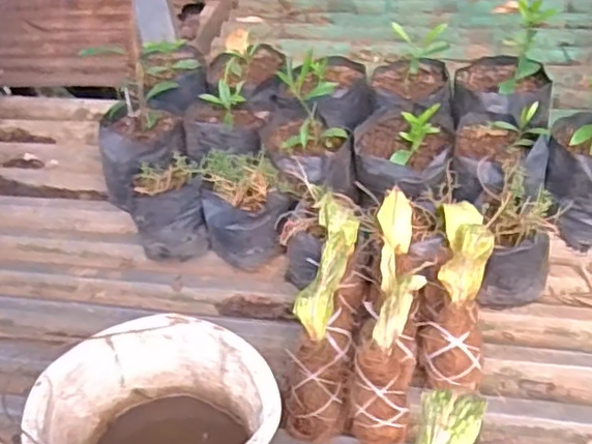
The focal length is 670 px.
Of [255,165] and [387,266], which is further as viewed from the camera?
[255,165]

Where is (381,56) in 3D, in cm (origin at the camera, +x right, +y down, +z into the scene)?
(18.7, -36.1, 145.5)

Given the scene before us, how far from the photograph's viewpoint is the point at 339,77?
45.78 inches

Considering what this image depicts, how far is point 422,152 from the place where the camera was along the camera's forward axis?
1000mm

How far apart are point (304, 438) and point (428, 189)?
1.318ft

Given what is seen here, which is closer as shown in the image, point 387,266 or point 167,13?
point 387,266

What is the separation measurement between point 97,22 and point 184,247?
101.7cm

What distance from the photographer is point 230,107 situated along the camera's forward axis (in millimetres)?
1122

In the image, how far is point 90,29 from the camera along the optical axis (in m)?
1.788

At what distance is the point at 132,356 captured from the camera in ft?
2.561

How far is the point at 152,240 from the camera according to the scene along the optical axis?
1033mm

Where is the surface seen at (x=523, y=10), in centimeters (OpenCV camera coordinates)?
(50.5, -46.9, 146.9)

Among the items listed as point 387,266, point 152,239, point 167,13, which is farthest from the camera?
point 167,13

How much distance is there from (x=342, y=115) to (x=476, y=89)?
0.217 m

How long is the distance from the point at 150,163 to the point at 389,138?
0.369 metres

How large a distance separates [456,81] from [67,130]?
0.790m

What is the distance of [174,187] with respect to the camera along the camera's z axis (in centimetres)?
104.8

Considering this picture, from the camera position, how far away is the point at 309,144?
3.370ft

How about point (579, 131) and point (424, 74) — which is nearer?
point (579, 131)

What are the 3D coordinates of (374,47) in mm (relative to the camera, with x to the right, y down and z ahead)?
(175, -390, 1490)

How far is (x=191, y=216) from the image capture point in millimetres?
1012

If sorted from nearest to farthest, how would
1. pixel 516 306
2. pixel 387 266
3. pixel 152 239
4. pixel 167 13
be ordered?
pixel 387 266 < pixel 516 306 < pixel 152 239 < pixel 167 13

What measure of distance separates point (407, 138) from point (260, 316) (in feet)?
1.133
